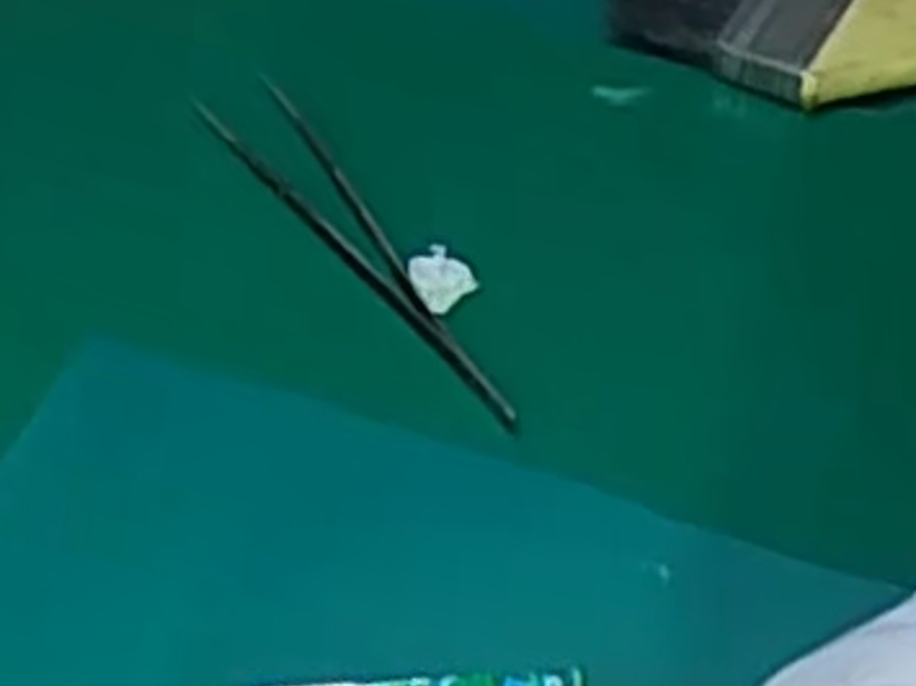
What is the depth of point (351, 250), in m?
0.420
